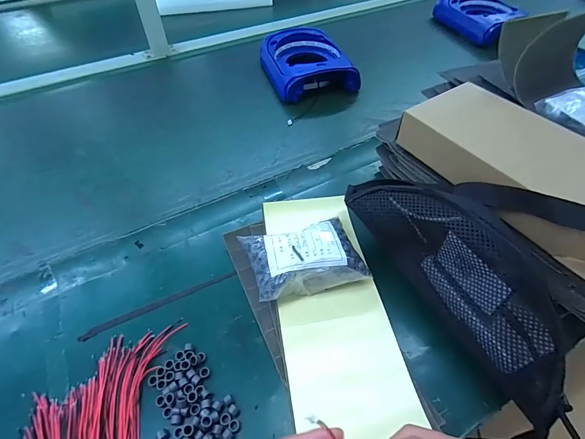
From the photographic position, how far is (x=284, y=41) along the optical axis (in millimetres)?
727

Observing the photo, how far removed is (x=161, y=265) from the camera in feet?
1.417

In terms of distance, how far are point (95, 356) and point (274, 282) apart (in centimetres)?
20.7

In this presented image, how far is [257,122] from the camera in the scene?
2.166 feet

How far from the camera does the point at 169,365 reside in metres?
0.347

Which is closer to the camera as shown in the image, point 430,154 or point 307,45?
point 430,154

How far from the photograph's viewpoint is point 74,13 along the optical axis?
107.5 centimetres

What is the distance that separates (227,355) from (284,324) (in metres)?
0.070

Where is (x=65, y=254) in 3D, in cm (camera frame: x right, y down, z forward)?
(-30.6, 4.7, 44.8)

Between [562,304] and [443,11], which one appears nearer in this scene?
[562,304]

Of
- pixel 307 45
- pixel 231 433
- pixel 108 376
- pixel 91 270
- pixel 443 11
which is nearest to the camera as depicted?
pixel 231 433

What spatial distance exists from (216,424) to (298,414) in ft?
0.254

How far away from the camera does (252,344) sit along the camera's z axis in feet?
1.204

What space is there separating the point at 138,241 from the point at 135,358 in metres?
0.163

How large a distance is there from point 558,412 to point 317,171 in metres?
0.401

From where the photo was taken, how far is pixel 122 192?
528mm

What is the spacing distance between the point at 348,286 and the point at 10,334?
0.391 meters

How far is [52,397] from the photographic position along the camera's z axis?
33.3cm

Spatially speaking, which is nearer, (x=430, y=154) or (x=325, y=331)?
(x=325, y=331)

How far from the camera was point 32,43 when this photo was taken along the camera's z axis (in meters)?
1.118

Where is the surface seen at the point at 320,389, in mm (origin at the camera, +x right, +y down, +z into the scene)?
(28, 170, 334)

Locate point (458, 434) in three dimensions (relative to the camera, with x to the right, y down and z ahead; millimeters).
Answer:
(151, 195, 303)

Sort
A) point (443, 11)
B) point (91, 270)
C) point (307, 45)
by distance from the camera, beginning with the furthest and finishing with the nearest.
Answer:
point (443, 11)
point (307, 45)
point (91, 270)
